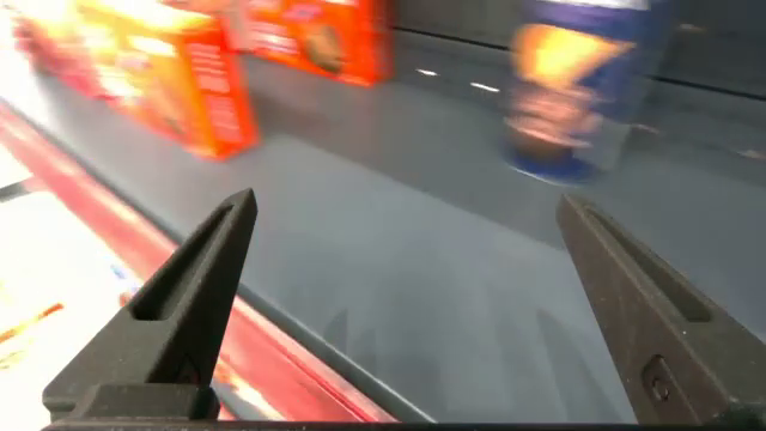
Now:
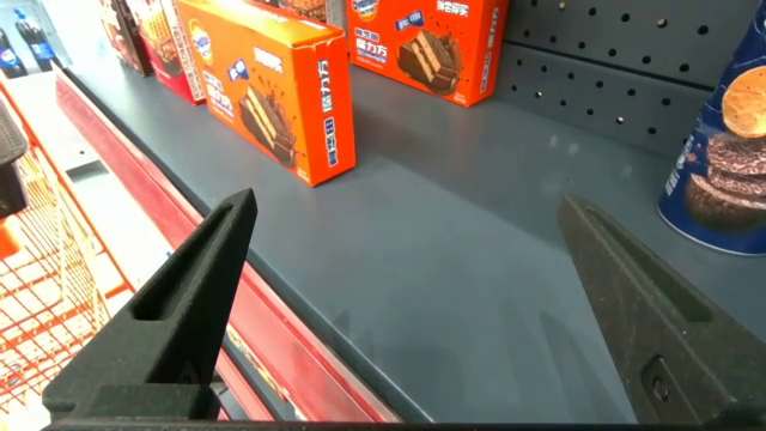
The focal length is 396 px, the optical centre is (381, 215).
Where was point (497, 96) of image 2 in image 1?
[392, 76]
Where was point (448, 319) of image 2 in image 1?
[332, 255]
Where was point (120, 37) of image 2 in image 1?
[18, 39]
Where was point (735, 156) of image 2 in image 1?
[556, 105]
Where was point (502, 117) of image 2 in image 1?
[396, 95]
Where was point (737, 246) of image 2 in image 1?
[572, 179]
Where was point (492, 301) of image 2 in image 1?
[371, 238]
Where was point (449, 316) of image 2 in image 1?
[333, 253]
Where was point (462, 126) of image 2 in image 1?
[360, 104]
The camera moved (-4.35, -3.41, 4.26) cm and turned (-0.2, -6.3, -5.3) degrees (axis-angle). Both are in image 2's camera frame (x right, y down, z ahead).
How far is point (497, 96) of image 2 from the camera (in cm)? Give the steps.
Match in image 1: (392, 76)
Lens distortion: small
With the camera's turn undone = (392, 76) rotated by (0.2, 6.3, 5.3) degrees = (449, 77)
Shift in x = 449 - 497 = -48 px
Pixels from centre = 449 - 381 = 68 px
Depth = (focal length * move right - pixels from centre * move ahead) / shift = (396 * (-4.35) - 68 * 4.26) / (-48) = (-1722.6 - 289.68) / (-48) = -2012.28 / (-48) = 41.9 cm
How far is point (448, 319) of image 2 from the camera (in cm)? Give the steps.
Match in image 1: (332, 255)
Lens distortion: small
With the camera's turn undone = (332, 255) rotated by (0.2, 6.3, 5.3) degrees = (372, 251)
Shift in x = 372 - 448 = -76 px
Pixels from centre = 372 - 381 = -9 px
Depth = (focal length * move right - pixels from centre * move ahead) / shift = (396 * (-4.35) - (-9) * 4.26) / (-76) = (-1722.6 - (-38.34)) / (-76) = -1684.26 / (-76) = 22.2 cm
